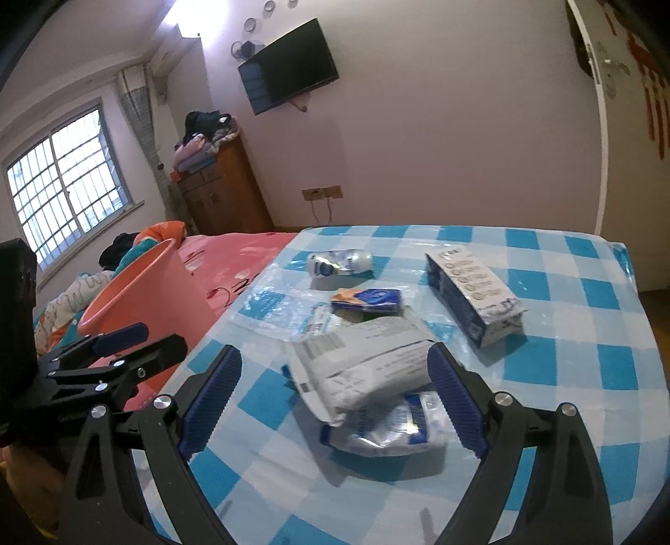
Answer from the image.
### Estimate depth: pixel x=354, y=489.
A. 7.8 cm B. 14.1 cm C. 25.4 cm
B. 14.1 cm

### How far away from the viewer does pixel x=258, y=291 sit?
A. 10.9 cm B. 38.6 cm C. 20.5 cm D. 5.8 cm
B. 38.6 cm

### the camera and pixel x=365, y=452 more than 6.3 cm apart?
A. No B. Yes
B. Yes

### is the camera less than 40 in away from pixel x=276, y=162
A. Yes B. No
B. No

